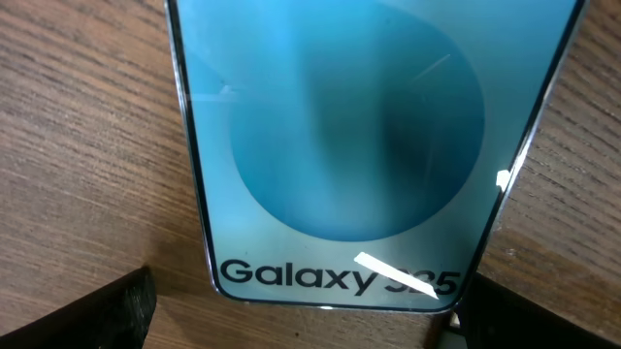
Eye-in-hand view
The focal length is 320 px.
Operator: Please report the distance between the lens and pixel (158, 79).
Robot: Estimated at 0.067 m.
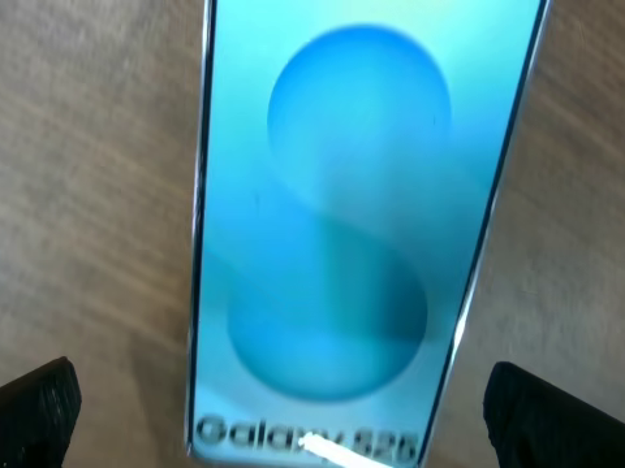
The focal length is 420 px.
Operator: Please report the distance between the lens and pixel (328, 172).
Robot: Estimated at 0.098 m.
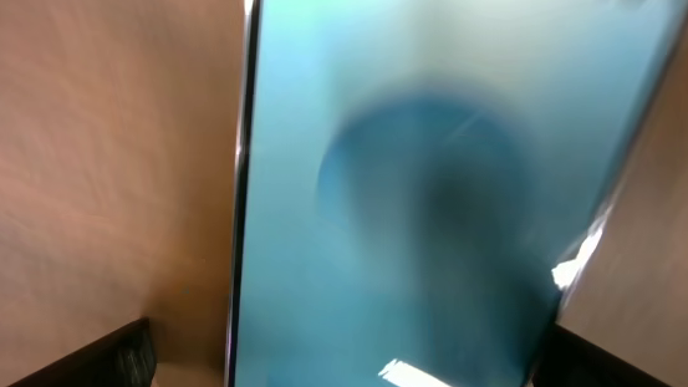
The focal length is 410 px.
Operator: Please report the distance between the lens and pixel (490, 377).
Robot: Estimated at 0.097 m.
